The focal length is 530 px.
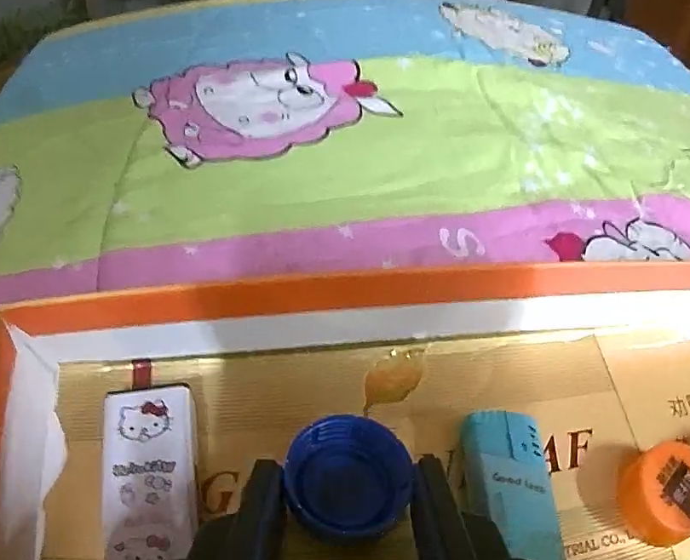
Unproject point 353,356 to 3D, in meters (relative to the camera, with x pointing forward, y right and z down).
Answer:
(0.154, 0.002, 0.023)

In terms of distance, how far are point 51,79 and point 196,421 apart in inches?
10.70

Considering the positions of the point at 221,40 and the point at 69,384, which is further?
the point at 221,40

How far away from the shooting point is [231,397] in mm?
144

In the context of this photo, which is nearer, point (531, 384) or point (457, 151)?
point (531, 384)

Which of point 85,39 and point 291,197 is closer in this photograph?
point 291,197

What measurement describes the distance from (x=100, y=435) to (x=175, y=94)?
0.19m

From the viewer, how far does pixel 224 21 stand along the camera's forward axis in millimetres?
327

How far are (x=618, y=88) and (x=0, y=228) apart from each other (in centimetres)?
36.7

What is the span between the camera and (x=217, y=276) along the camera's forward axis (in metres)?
0.18

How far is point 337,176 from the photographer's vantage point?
215 mm

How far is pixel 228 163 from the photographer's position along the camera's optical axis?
219 millimetres

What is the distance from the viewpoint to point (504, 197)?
0.21 m

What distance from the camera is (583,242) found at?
197 mm

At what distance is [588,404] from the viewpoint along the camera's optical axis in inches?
5.76

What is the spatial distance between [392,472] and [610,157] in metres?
0.21

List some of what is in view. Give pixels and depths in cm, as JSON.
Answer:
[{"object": "orange-rimmed box", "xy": [406, 289], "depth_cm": 14.1}, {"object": "colourful sheep-print quilt", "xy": [340, 169], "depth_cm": 21.7}, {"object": "blue bottle cap", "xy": [347, 476], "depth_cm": 11.9}, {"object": "Hello Kitty case", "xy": [148, 481], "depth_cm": 11.5}]

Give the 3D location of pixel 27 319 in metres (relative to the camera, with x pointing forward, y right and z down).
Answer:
(0.129, -0.090, 0.009)
